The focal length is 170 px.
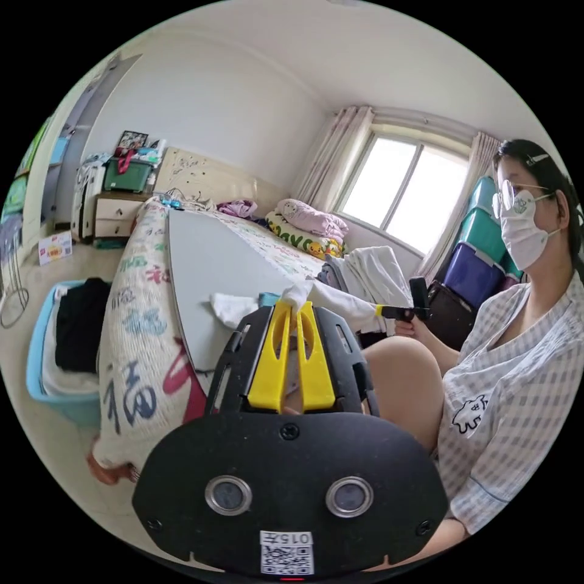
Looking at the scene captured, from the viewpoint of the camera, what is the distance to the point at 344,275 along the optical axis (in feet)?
2.28

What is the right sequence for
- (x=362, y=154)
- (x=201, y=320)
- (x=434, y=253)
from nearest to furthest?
(x=201, y=320), (x=434, y=253), (x=362, y=154)

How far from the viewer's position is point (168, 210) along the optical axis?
3.401 feet

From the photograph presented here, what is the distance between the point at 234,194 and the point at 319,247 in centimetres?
145.6

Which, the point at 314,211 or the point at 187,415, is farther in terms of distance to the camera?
the point at 314,211

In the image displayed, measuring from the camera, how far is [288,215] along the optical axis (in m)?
1.83

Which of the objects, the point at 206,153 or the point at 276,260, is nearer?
the point at 276,260

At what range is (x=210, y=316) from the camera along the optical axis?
0.33 m

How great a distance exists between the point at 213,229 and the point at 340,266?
84.8 centimetres

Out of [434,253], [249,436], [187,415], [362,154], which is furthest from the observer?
[362,154]

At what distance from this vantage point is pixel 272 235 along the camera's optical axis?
68.03 inches

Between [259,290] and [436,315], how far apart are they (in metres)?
1.18

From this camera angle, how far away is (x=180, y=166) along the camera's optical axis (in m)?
1.36

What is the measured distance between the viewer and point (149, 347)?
0.21 meters

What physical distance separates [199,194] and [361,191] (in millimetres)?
2128

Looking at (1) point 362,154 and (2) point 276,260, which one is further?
(1) point 362,154

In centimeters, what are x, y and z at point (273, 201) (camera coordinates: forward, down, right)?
(245.0, -150.9, -32.4)

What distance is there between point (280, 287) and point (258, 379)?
1.764 feet

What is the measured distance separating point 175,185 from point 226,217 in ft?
2.63

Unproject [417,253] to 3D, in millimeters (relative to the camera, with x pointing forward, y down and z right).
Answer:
(1549, -479, 1348)

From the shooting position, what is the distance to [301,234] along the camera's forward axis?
1677mm

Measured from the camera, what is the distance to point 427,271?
129.2 centimetres

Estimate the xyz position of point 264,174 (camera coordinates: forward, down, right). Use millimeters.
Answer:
(2143, -1831, -433)
